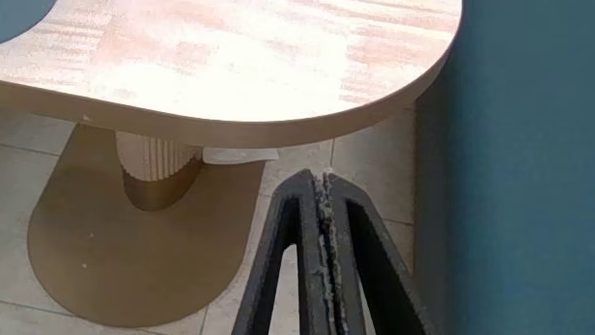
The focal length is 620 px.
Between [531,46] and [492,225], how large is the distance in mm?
330

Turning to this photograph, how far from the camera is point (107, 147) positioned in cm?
121.4

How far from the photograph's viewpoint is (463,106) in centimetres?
83.6

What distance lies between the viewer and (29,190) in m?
1.13

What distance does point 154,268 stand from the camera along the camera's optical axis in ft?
3.45

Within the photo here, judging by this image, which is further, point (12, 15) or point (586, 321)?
point (586, 321)

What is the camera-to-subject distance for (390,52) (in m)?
0.37

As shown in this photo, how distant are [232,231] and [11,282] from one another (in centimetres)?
38.6

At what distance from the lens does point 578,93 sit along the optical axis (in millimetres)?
843

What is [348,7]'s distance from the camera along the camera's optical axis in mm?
388

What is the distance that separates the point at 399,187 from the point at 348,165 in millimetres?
110

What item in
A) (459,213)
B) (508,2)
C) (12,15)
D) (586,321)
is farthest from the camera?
(508,2)

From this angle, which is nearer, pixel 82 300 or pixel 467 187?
pixel 467 187

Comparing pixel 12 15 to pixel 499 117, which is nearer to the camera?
pixel 12 15

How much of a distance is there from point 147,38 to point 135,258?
30.53 inches

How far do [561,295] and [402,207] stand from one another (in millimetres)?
559

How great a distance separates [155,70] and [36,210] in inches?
34.49

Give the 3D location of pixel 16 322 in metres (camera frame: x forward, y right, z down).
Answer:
(0.961, -0.452, 0.249)

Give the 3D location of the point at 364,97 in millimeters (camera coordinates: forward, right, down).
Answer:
(341, 35, -37)

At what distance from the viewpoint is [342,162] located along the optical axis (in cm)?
125.9

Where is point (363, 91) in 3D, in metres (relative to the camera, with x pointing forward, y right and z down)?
(0.344, 0.035, -0.040)

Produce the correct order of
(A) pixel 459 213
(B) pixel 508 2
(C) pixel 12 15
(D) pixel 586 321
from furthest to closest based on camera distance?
(B) pixel 508 2 > (A) pixel 459 213 > (D) pixel 586 321 > (C) pixel 12 15

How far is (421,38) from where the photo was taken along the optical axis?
379 mm
